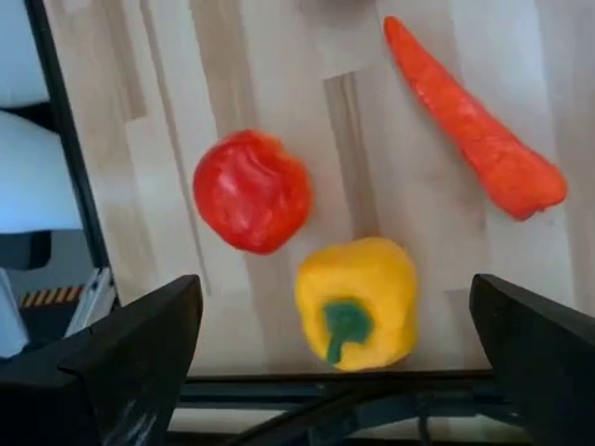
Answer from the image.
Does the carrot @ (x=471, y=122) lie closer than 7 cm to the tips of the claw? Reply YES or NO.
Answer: NO.
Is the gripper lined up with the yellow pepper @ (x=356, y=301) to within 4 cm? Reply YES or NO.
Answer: NO.
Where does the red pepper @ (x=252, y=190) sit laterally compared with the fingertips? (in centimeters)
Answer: Estimate: 4 cm to the left.
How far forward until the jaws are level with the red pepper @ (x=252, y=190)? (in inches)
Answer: Approx. 6 in.
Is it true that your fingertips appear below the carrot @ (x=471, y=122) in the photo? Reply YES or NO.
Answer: YES.
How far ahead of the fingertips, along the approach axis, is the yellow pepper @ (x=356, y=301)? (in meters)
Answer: Approximately 0.09 m.
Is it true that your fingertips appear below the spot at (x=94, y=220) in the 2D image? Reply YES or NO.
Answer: YES.
